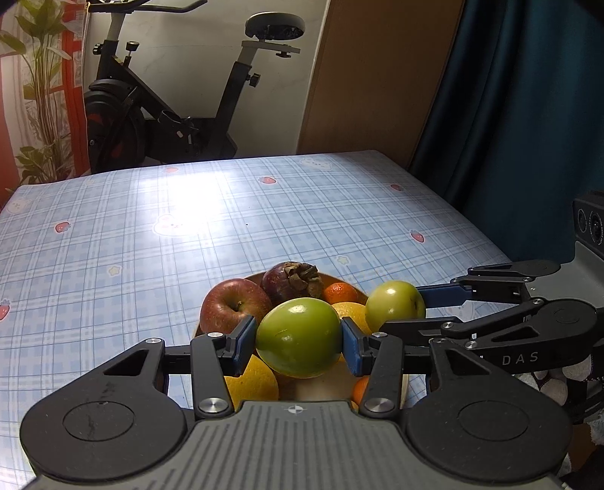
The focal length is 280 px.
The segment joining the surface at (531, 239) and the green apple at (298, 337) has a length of 568 millimeters.
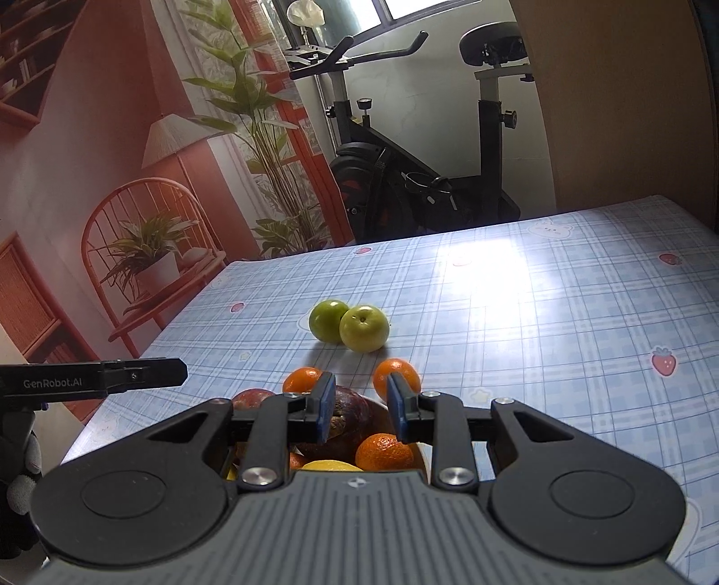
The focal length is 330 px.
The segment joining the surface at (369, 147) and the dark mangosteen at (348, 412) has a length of 1096 millimeters.
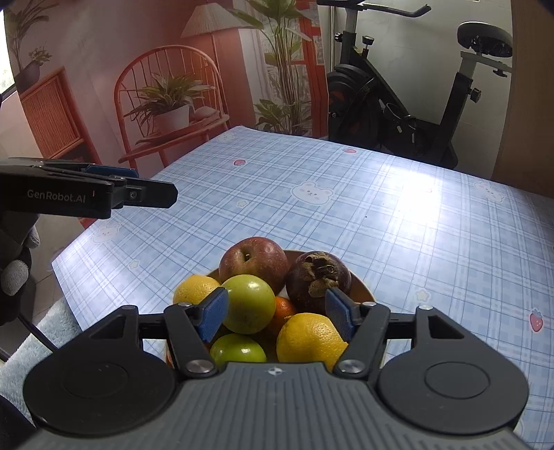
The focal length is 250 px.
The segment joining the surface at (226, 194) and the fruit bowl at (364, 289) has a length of 284 millimeters.
